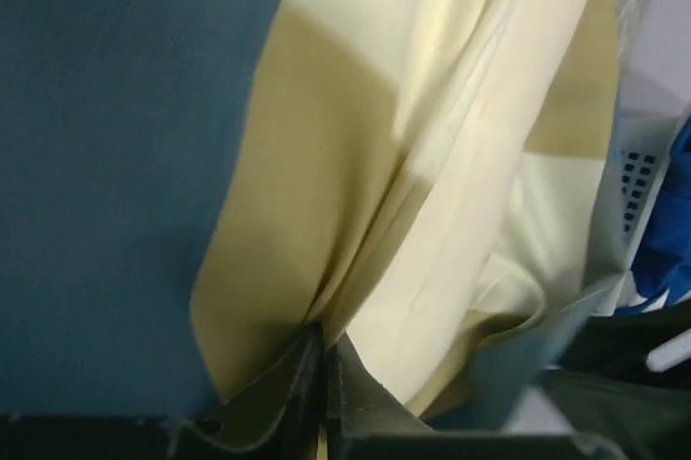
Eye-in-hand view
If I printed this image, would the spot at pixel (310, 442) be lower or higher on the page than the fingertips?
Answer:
Lower
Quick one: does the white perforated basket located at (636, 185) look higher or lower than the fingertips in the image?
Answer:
Higher
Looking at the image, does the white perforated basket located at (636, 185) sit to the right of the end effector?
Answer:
Yes
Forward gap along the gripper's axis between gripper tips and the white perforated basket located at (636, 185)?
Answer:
10.4 in
